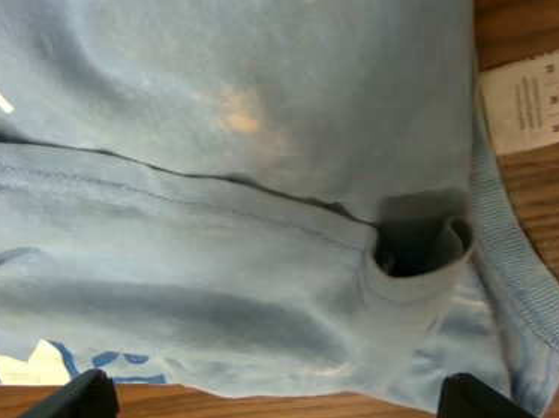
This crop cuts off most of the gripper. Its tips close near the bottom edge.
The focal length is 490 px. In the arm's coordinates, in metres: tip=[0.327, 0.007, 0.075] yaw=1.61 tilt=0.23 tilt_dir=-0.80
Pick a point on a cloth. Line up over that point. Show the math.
Cloth: pixel (146, 146)
Going straight down, the gripper lands at: (314, 212)
Error right in the image ≈ -0.052 m
Error up in the image ≈ 0.019 m
Image right, in the arm's axes = (cos(yaw), sin(yaw)) = (cos(1.61), sin(1.61)) = (-0.039, 0.999)
Image up, in the arm's axes = (-sin(yaw), cos(yaw)) = (-0.999, -0.039)
Move = error right * image right + error up * image up = -0.052 * (-0.039, 0.999) + 0.019 * (-0.999, -0.039) = (-0.017, -0.053) m
New position = tip + move = (0.327, 0.007) + (-0.017, -0.053) = (0.310, -0.046) m
Distance to move = sqrt((-0.017)^2 + (-0.053)^2) = 0.056 m
Lined up already (within 0.02 m)? 0.056 >= 0.02, so no
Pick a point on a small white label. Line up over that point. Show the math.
Small white label: pixel (528, 87)
Going straight down, the gripper lands at: (314, 212)
Error right in the image ≈ 0.057 m
Error up in the image ≈ 0.039 m
Image right, in the arm's axes = (cos(yaw), sin(yaw)) = (cos(1.61), sin(1.61)) = (-0.039, 0.999)
Image up, in the arm's axes = (-sin(yaw), cos(yaw)) = (-0.999, -0.039)
Move = error right * image right + error up * image up = 0.057 * (-0.039, 0.999) + 0.039 * (-0.999, -0.039) = (-0.041, 0.055) m
New position = tip + move = (0.327, 0.007) + (-0.041, 0.055) = (0.286, 0.062) m
Distance to move = sqrt((-0.041)^2 + 0.055^2) = 0.069 m
Lined up already (within 0.02 m)? 0.069 >= 0.02, so no
